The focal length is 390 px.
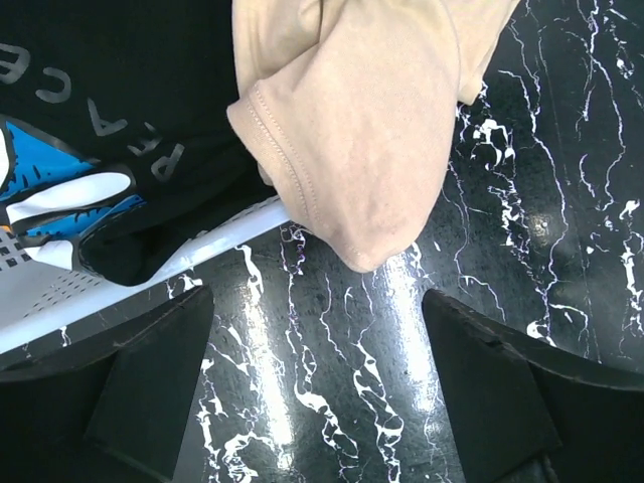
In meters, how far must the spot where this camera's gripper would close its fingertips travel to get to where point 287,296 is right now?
0.209

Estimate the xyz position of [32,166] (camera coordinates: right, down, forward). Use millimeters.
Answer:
(-200, -54, 267)

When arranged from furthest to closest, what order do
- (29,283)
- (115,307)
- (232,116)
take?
(115,307) > (29,283) > (232,116)

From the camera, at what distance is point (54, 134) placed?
26.2 centimetres

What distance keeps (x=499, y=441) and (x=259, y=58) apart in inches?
9.19

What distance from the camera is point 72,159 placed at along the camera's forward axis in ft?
0.891

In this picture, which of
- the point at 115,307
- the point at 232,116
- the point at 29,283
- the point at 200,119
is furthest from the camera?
the point at 115,307

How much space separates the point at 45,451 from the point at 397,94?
0.225 m

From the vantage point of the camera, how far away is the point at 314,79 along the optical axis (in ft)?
0.700

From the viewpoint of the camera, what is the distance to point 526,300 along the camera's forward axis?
359 mm

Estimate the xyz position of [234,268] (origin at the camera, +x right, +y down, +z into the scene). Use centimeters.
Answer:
(-7.9, 2.1, 35.2)

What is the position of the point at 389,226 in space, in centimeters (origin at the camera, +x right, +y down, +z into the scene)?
(3.9, -1.1, 22.9)

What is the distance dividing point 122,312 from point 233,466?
0.570ft

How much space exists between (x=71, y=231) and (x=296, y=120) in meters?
0.162

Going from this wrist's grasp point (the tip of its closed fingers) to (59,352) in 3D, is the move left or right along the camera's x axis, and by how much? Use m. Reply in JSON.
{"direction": "left", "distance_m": 0.052}

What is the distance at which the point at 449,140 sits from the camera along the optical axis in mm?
255

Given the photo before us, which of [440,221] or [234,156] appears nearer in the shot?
[234,156]

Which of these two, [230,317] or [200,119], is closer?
[200,119]

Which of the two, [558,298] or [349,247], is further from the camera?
[558,298]

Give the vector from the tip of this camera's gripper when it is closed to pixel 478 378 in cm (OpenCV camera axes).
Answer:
(4.1, 1.5, -5.0)

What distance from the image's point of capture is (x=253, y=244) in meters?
0.352

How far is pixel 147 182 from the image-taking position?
271 mm

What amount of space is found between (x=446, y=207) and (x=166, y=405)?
304mm

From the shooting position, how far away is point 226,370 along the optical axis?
0.355 metres

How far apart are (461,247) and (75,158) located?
1.038 ft

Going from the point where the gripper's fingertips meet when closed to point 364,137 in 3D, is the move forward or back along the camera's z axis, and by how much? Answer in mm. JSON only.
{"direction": "forward", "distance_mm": 74}

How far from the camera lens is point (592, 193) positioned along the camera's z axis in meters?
0.358
